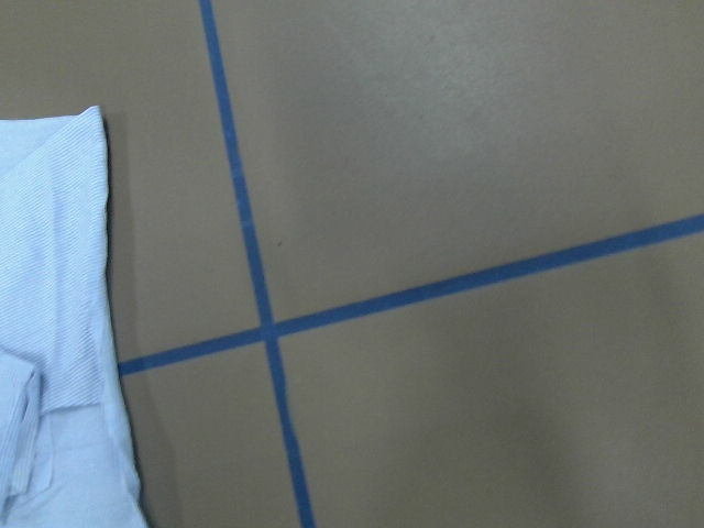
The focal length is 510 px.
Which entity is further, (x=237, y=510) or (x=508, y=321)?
(x=237, y=510)

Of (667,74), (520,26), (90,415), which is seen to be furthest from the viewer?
(90,415)

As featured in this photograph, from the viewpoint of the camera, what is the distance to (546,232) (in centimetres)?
30.9

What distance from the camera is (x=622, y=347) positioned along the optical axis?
29.2cm

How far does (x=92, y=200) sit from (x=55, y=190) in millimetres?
38

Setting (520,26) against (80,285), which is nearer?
(520,26)

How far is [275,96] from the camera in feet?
1.197

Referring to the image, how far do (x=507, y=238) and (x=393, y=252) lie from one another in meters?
0.072

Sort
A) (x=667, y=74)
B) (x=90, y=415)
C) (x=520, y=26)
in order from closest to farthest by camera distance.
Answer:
(x=667, y=74) < (x=520, y=26) < (x=90, y=415)

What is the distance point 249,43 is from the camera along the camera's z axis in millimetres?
375

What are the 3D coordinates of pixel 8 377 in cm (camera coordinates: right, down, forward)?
(-26.1, 8.7, 38.3)

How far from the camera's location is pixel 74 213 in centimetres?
38.8

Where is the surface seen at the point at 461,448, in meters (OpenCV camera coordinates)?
(0.065, 0.112, 0.306)

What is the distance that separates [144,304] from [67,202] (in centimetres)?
10.4

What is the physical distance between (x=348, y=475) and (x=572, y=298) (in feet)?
0.575

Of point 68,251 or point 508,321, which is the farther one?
point 68,251

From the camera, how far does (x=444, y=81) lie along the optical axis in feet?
1.100

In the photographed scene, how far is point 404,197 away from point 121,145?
0.226m

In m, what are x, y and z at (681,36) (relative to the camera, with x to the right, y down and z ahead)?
(0.197, -0.135, 0.303)

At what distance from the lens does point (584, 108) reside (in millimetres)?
312

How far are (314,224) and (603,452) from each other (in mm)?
223

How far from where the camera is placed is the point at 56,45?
0.421 metres

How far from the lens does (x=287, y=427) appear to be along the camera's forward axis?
0.333m
